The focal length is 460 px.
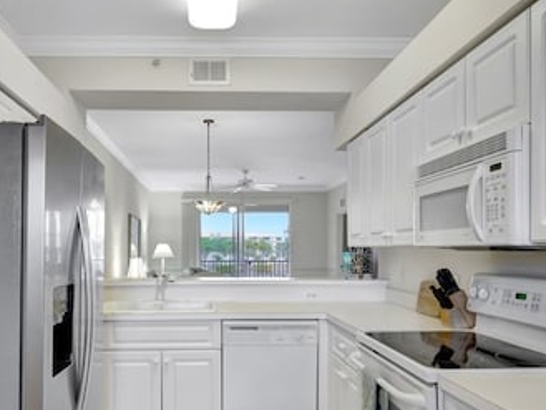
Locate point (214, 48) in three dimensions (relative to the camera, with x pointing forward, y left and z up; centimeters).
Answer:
(320, 41, 104)

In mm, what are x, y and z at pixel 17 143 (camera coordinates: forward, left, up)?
(1404, 815, 193)

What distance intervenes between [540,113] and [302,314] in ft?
6.04

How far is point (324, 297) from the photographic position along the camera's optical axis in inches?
145

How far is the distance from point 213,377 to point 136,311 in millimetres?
684

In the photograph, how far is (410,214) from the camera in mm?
2534

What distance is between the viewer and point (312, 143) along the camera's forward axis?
630 centimetres

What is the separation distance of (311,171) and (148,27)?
5503 mm

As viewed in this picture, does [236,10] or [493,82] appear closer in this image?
[493,82]

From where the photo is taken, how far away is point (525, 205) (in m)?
1.68

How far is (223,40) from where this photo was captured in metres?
3.16

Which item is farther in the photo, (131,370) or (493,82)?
(131,370)

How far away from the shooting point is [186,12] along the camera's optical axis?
2.83 meters

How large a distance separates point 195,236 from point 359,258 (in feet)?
19.0

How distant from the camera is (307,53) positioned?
331cm

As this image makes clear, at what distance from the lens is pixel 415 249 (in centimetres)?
336

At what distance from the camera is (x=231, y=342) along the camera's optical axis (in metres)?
2.94

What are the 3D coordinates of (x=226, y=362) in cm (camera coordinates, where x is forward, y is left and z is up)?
(292, 31, -104)

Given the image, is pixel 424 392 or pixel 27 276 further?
pixel 424 392

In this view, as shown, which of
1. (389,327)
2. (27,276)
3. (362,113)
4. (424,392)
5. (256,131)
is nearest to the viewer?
(27,276)

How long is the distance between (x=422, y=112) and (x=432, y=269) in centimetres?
113

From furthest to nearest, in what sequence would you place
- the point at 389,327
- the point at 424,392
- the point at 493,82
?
the point at 389,327 > the point at 493,82 > the point at 424,392

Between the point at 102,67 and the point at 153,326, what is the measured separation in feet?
5.84
